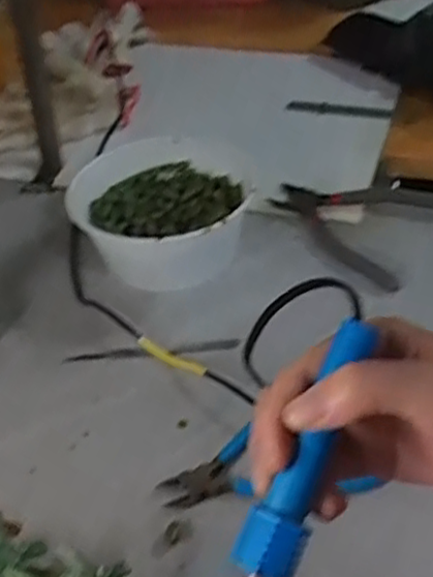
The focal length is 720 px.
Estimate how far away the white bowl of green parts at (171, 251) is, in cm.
68.4
